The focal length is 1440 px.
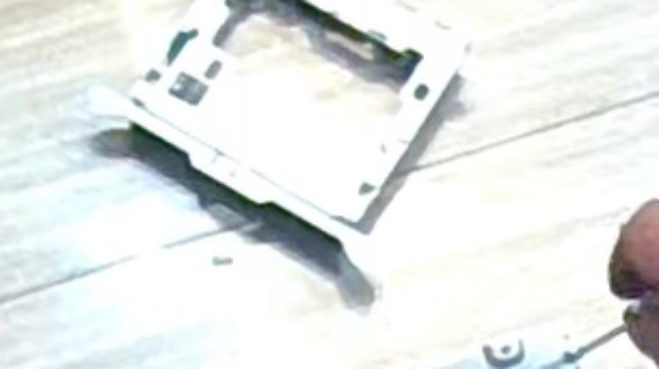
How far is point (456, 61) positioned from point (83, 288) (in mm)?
237

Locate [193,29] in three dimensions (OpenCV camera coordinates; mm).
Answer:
(-74, -85, 787)

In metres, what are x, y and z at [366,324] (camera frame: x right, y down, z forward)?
(0.019, 0.074, 0.756)

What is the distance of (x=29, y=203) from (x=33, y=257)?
32mm

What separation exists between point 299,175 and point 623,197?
18.6 cm

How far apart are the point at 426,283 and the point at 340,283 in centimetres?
4.6

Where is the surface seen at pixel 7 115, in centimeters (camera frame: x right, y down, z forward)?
(-17.9, -3.8, 80.3)

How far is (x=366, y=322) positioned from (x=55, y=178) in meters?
0.19

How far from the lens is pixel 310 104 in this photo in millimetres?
785

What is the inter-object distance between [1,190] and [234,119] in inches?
5.26

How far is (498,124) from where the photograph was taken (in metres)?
0.80

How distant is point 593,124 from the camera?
81.1 cm

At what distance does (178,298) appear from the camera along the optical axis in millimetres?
757

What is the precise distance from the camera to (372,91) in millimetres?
795

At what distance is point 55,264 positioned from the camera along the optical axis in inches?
30.11

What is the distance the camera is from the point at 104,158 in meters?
0.79

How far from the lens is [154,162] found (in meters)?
0.79

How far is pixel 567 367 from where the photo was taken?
1.757ft
